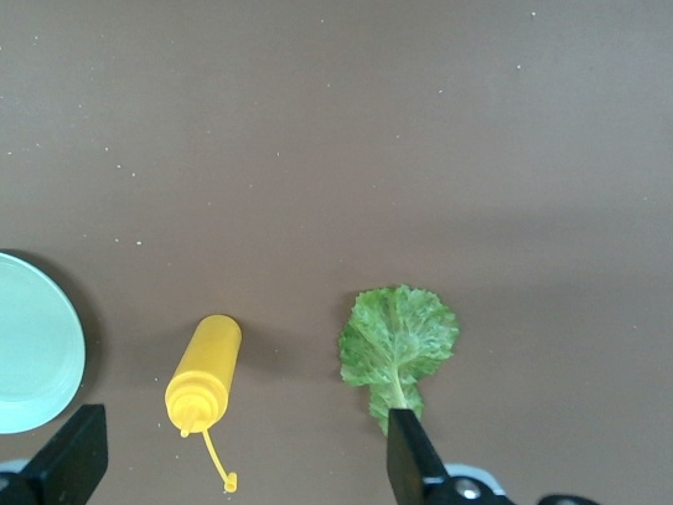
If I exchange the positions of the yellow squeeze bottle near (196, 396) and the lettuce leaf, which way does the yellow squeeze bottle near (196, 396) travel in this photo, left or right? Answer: right
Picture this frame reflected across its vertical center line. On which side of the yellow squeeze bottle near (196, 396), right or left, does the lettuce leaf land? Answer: left
